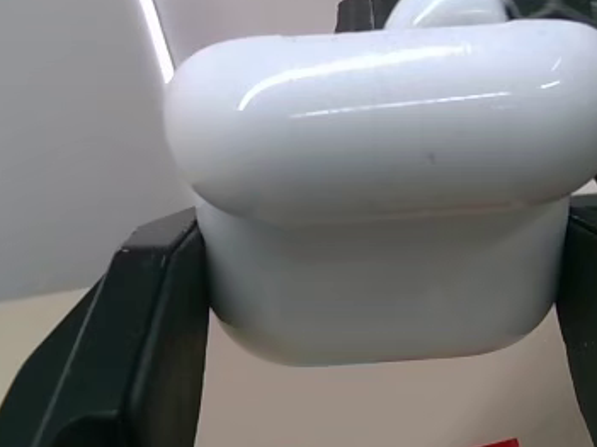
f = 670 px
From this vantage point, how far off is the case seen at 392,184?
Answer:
about 7.3 centimeters
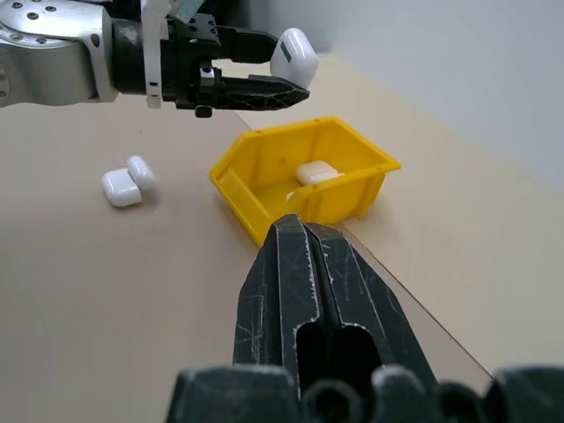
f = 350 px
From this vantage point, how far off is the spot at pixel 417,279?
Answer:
about 35.0 centimeters
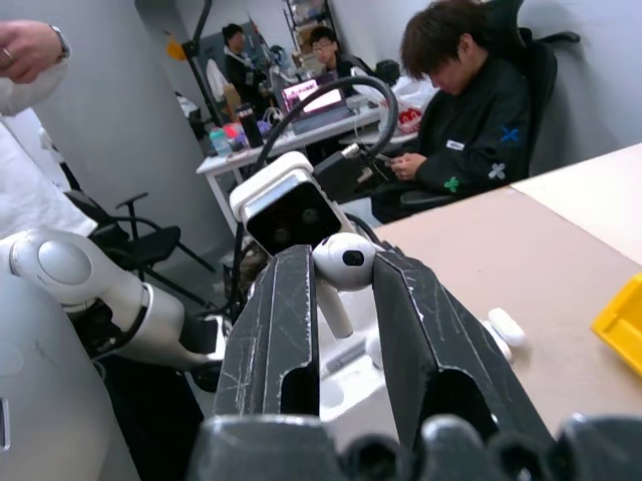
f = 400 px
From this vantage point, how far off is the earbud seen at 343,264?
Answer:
about 9.8 centimeters
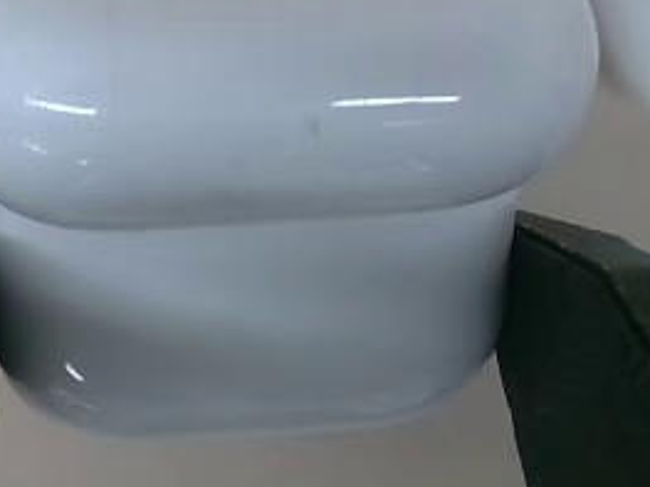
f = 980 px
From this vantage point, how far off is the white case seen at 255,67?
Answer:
about 7.3 centimeters
